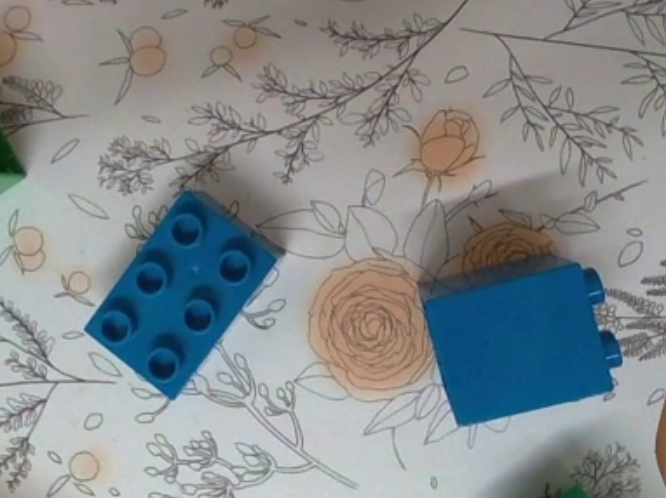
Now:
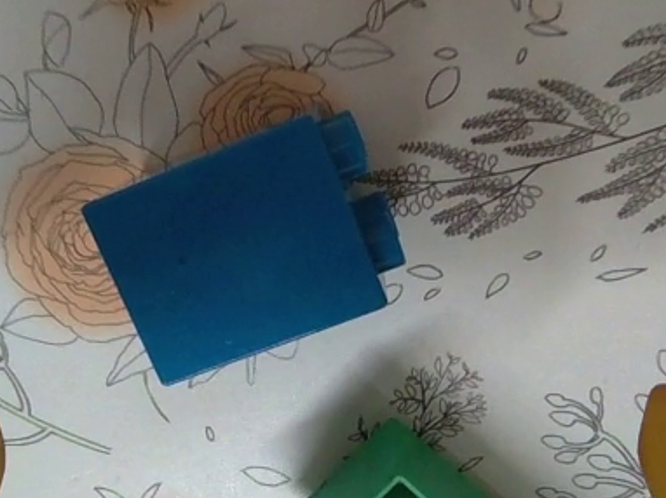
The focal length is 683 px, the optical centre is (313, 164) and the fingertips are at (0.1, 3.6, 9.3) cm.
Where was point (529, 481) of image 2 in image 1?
out of view
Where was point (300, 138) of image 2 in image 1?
[571, 276]
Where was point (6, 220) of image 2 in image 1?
[314, 304]
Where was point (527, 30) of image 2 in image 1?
out of view
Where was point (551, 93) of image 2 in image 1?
out of view
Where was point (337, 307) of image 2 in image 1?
[579, 389]
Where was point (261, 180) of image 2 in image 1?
[543, 298]
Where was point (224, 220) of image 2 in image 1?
[516, 320]
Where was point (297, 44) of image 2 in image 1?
[535, 213]
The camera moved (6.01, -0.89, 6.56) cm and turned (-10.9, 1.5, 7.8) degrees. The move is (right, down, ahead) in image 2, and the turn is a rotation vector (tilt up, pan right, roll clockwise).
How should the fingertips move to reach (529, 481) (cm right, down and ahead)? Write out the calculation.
In image 1: out of view, so can't triangulate
Depth ≈ 14.0 cm
Right of the camera = (x - centre x) · depth / focal length = (529 - 313) · 14.0 / 683 = 4.4 cm
Down from the camera = (y - centre y) · depth / focal length = (481 - 164) · 14.0 / 683 = 6.5 cm
From the fingertips = (right, down, depth) - fingertips = (4.4, 6.5, 14.0) - (0.1, 3.6, 9.3) = (4.3, 2.9, 4.7) cm
Would the fingertips close on that exact spot? no
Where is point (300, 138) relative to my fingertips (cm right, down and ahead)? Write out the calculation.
In image 1: (571, 276)
Lens distortion: small
With the camera's turn undone = (571, 276) rotated by (10.9, -1.5, -7.8) degrees = (553, 111)
Parallax in x = 553 - 300 = 253 px
Pixels from centre = 553 - 313 = 240 px
Depth = (focal length · move right - pixels from centre · move ahead) / parallax = (683 · 6.01 - 240 · 6.56) / 253 = (4104.83 - 1574.4) / 253 = 2530.43 / 253 = 10.0 cm
Right of the camera = (x - centre x) · depth / focal length = (300 - 313) · 10.0 / 683 = -0.2 cm
Down from the camera = (y - centre y) · depth / focal length = (138 - 164) · 10.0 / 683 = -0.4 cm
From the fingertips = (right, down, depth) - fingertips = (-0.2, -0.4, 10.0) - (0.1, 3.6, 9.3) = (-0.3, -4.0, 0.7) cm
Would the fingertips close on that exact spot? no
